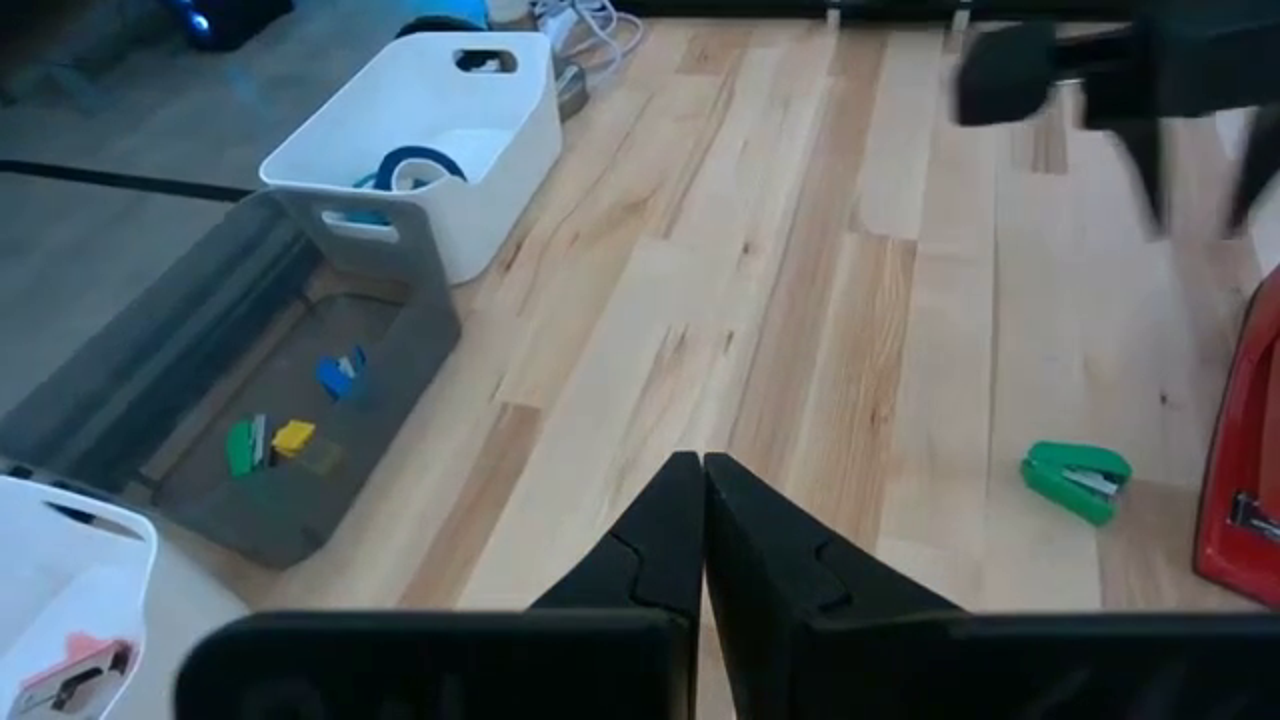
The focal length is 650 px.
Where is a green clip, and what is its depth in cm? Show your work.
Location: (1077, 473)
Opposite edges: (1060, 503), (1088, 447)
Size in pixels = sqrt((1088 - 1060)^2 + (503 - 447)^2) = 63 px
Physical size ≈ 2.7 cm
Depth = focal length * physical size / size in pixels = 650 * 2.7 / 63 = 27.9 cm
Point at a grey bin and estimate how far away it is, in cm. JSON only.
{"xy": [283, 293], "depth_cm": 42.9}
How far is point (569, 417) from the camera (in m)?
0.354
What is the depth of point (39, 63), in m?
2.796
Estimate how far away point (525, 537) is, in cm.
31.3
